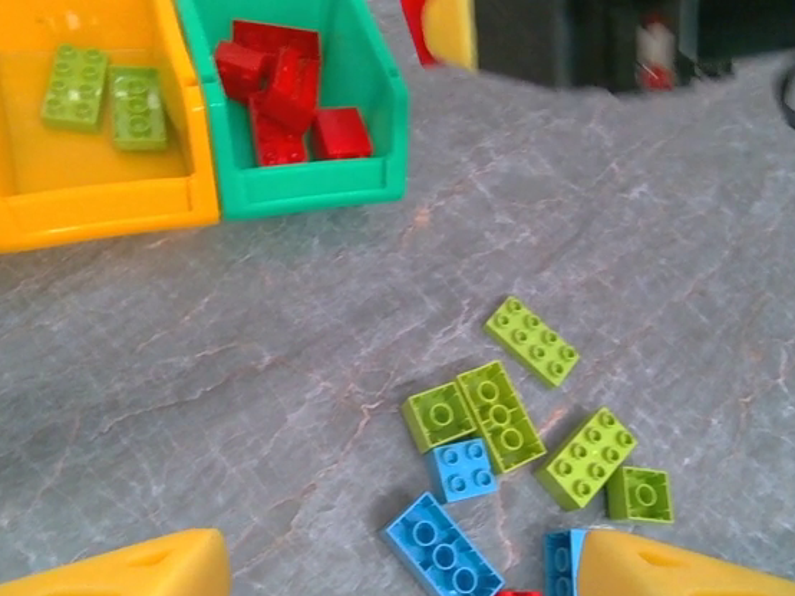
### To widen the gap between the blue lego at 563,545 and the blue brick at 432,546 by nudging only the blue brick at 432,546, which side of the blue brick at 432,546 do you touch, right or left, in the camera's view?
right

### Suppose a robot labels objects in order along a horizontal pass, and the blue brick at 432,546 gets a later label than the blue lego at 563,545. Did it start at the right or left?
right

